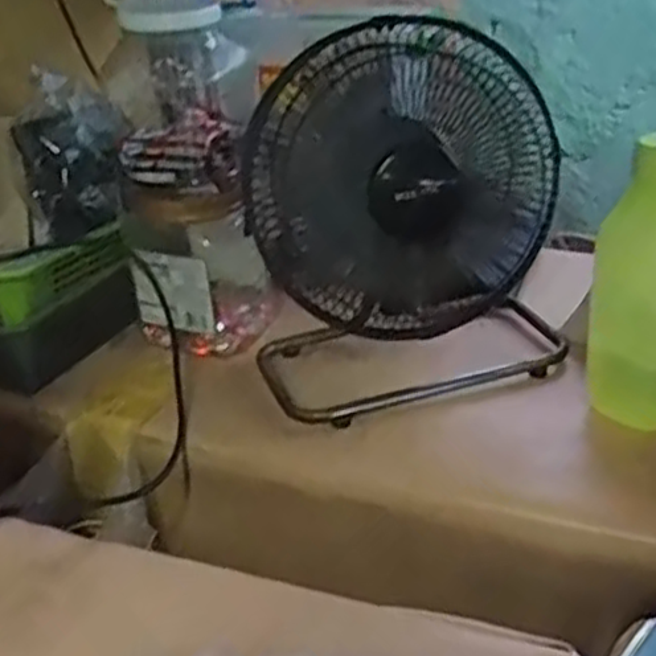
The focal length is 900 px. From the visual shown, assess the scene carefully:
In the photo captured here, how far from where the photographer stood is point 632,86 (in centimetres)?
234.2

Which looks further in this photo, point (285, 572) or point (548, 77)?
point (548, 77)

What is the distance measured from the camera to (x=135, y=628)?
0.571 m

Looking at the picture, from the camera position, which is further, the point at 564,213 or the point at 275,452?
the point at 564,213

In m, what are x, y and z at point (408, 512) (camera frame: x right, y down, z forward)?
(0.066, 0.152, 0.737)

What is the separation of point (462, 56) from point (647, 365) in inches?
11.82

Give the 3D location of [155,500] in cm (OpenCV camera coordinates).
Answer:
(-17.2, 17.3, 90.4)

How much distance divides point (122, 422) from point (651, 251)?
0.491m

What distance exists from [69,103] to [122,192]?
4.17 inches

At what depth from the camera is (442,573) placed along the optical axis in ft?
2.520

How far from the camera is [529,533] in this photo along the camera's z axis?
70.2cm

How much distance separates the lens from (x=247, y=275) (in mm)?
982

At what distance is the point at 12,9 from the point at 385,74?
1.579 feet

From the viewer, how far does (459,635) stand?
573 millimetres

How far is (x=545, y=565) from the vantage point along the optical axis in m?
0.710

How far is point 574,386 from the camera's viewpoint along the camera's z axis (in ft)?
2.861

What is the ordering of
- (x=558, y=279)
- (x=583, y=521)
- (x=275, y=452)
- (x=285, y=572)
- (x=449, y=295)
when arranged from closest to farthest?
(x=583, y=521) → (x=275, y=452) → (x=285, y=572) → (x=449, y=295) → (x=558, y=279)

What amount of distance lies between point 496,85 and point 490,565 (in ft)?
1.302

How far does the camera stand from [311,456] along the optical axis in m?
0.776

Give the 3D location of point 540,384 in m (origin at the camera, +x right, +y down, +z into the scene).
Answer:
(0.204, 0.054, 0.861)

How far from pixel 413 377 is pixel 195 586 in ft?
1.362

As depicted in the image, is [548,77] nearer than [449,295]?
No

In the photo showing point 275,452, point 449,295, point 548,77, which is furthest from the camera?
point 548,77
